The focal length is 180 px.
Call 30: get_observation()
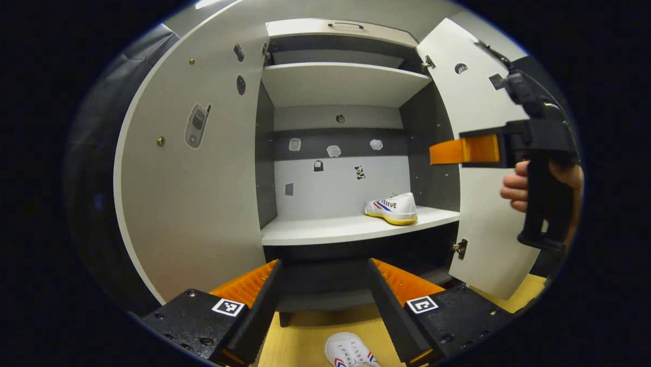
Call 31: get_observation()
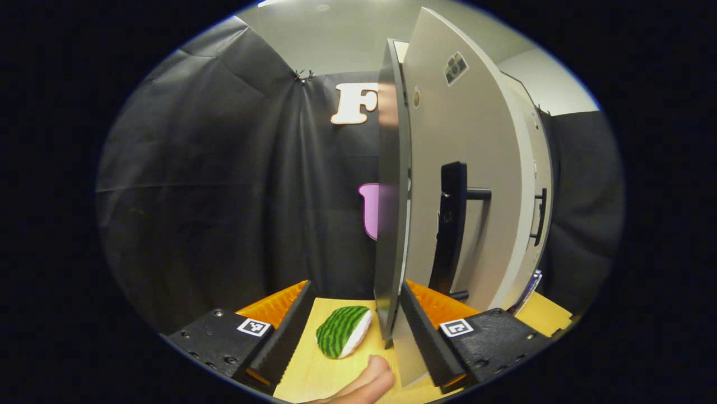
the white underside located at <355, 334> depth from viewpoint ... 0.38 m
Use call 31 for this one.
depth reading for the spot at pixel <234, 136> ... 0.40 m
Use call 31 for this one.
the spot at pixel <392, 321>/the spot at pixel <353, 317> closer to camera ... the spot at pixel <392, 321>
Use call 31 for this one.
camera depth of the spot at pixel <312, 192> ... 0.81 m
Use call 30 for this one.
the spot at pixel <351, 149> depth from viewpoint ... 0.59 m
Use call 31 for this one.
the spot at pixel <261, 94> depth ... 0.46 m
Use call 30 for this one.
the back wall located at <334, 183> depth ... 0.59 m
